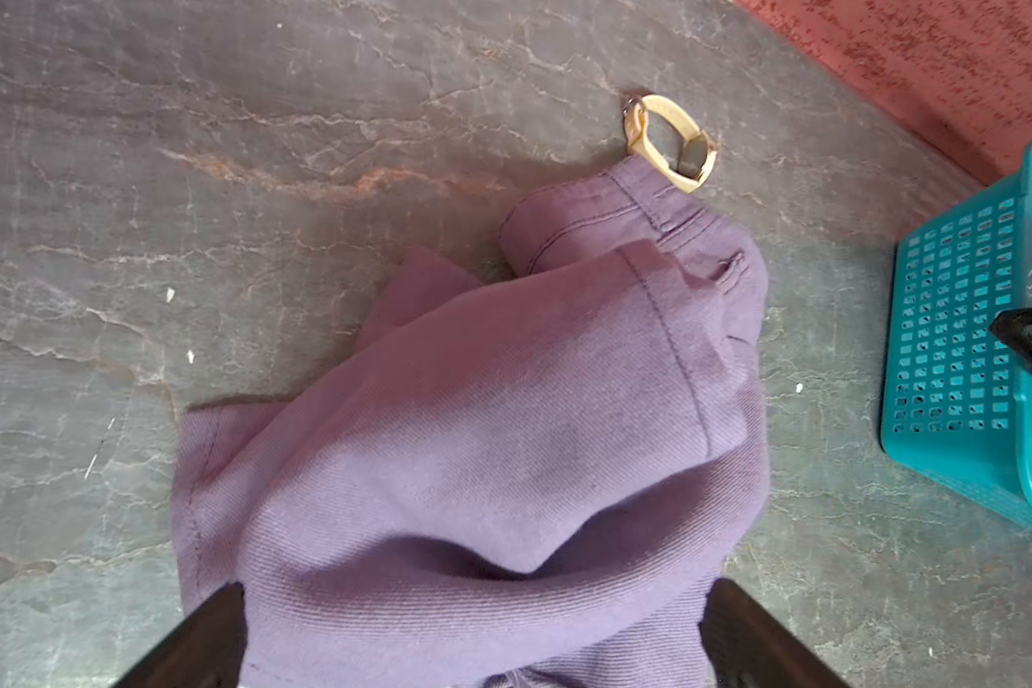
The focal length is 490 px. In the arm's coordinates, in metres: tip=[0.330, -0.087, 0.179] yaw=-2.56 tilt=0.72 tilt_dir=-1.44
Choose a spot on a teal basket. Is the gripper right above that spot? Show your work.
Teal basket: pixel (955, 397)
Going straight down, the gripper lands at: (376, 522)
Gap right in the image ≈ 0.426 m
Gap up in the image ≈ 0.049 m
Image right, in the arm's axes = (cos(yaw), sin(yaw)) = (cos(-2.56), sin(-2.56)) = (-0.836, -0.549)
Image up, in the arm's axes = (-sin(yaw), cos(yaw)) = (0.549, -0.836)
Move = gap right × image right + gap up × image up = 0.426 × (-0.836, -0.549) + 0.049 × (0.549, -0.836) = (-0.329, -0.275) m
Goal = tip + move = (0.330, -0.087) + (-0.329, -0.275) = (0.001, -0.362) m
Distance to move = √((-0.329)² + (-0.275)²) = 0.429 m
Lined up (within 0.02 m)? 0.429 ≥ 0.02, so no
